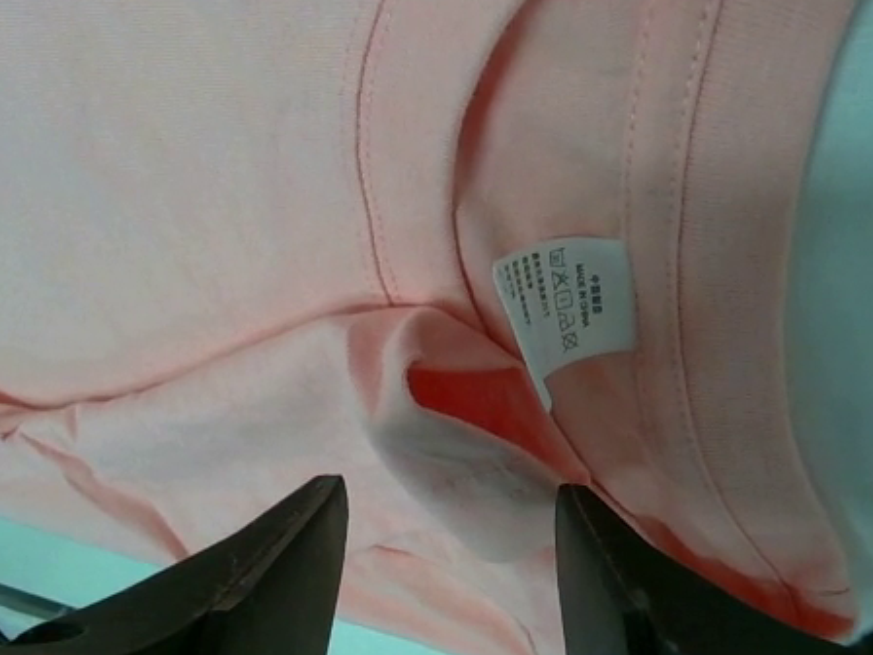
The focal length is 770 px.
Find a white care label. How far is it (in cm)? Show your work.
Pixel: (568, 299)
Edge pixels: (514, 338), (631, 294)
Apparent size = sqrt((631 - 514)^2 + (338 - 294)^2) = 125 px
Real size ≈ 2.3 cm
Distance from the camera = focal length * real size / apparent size = 770 * 2.3 / 125 = 14.2 cm
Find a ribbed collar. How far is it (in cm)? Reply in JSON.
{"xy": [714, 232], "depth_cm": 12.7}
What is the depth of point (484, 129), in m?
0.131
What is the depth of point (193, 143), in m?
0.159
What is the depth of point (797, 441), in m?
0.152
